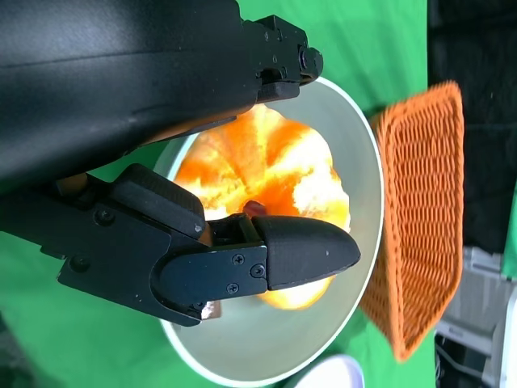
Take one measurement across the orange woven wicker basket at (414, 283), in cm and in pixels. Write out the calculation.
True size ≈ 29.5 cm
Opposite edges: (406, 358), (424, 93)
Size in pixels = √((424 - 406)² + (358 - 93)²) = 266 px
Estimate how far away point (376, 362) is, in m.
0.499
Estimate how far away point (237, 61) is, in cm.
6.9
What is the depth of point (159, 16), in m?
0.054
